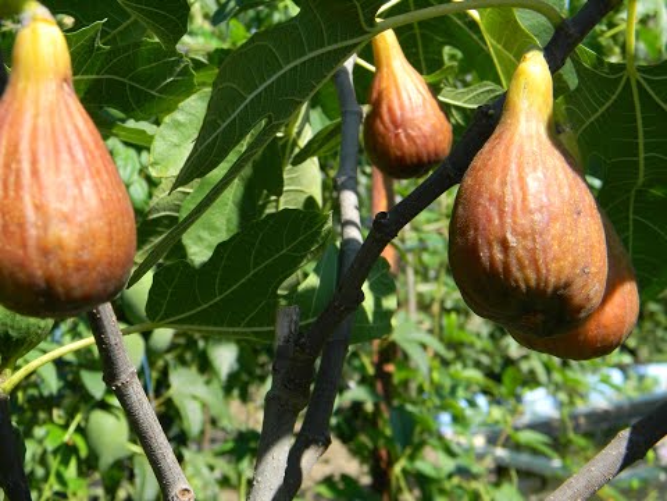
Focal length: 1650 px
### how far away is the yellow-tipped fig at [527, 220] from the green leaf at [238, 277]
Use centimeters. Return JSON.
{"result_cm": 14.8}

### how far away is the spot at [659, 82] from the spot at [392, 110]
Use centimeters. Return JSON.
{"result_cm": 10.6}

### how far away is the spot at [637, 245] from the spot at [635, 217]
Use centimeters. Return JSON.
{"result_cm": 1.2}

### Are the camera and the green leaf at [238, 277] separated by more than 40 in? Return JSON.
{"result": false}

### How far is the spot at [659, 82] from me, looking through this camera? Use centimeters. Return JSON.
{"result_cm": 59.8}

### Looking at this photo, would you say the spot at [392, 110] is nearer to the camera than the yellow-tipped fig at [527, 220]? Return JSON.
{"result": false}

